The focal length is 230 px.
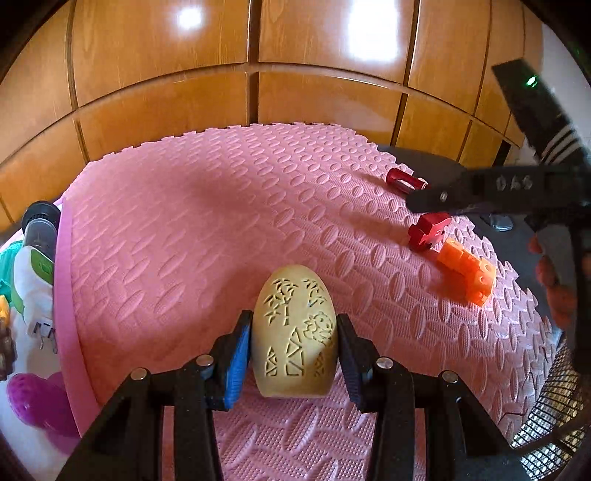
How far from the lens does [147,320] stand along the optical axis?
0.385ft

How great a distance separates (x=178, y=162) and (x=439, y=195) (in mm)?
307

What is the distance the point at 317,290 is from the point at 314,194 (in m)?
0.14

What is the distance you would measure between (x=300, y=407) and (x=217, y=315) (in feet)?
0.23

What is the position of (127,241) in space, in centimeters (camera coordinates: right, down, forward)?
(-14.6, -1.5, 16.1)

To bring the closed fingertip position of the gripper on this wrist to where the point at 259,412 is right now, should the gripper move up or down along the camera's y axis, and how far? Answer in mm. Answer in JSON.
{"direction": "down", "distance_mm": 40}

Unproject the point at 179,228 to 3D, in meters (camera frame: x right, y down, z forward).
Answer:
(-0.098, -0.025, 0.176)

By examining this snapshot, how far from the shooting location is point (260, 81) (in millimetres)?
340

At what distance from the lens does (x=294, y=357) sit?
0.09 m

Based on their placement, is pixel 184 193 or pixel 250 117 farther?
pixel 250 117

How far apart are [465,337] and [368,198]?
0.17 metres

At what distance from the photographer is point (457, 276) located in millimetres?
164

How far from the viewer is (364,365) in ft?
0.24

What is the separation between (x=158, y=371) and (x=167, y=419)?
0.03 metres

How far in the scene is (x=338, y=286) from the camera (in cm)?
15.0

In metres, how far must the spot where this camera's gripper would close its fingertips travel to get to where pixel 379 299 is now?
0.06

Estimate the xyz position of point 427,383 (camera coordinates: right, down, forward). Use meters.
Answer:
(0.049, 0.046, 0.063)

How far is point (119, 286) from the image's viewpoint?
0.13 metres

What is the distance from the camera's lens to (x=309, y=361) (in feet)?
0.29

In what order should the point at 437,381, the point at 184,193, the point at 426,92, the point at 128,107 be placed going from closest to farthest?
1. the point at 437,381
2. the point at 184,193
3. the point at 128,107
4. the point at 426,92

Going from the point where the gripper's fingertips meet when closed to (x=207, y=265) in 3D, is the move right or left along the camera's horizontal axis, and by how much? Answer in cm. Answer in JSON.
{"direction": "left", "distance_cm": 6.1}

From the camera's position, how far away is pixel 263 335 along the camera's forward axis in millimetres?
97

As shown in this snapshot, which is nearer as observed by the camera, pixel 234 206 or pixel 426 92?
pixel 234 206

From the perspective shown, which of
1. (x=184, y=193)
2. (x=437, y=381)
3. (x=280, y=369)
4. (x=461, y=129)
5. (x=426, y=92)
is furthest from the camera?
(x=461, y=129)

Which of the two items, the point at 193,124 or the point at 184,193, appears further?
the point at 193,124

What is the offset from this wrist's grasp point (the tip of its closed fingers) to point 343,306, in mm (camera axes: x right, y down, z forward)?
(32, -5, 9)

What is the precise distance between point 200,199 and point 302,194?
4.08 inches
